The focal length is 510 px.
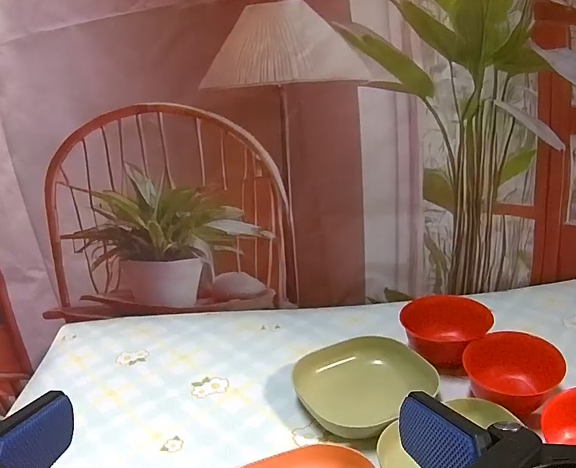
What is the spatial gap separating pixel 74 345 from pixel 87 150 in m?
0.307

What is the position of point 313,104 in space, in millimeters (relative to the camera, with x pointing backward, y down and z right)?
(-724, -189, 39)

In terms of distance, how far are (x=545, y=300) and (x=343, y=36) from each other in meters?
0.488

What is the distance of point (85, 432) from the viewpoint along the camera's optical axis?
51.1 cm

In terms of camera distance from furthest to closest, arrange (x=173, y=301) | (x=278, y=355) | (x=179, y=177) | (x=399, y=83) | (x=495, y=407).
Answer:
(x=173, y=301) > (x=179, y=177) > (x=399, y=83) > (x=278, y=355) > (x=495, y=407)

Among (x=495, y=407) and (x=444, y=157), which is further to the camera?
(x=444, y=157)

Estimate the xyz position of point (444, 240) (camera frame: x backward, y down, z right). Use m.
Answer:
(-0.790, 0.007, 0.252)

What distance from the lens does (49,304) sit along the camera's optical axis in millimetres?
865

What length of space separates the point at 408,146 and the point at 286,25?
25.1 cm

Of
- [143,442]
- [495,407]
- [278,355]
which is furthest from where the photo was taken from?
[278,355]

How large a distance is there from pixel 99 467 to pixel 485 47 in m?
0.745

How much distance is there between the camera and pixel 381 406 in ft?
1.723

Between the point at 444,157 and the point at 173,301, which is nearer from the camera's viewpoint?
the point at 444,157

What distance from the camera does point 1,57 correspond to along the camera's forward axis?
70.3cm

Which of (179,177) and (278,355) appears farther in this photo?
(179,177)

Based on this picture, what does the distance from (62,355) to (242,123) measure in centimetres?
43.1

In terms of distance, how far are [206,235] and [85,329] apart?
0.244m

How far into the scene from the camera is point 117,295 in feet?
2.786

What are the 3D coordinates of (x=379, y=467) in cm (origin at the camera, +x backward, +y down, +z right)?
(-44.2, 21.9, 9.1)

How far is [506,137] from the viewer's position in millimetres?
723

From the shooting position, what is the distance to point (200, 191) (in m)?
0.778

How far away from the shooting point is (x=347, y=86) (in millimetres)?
713

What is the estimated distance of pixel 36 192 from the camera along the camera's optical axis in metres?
0.787
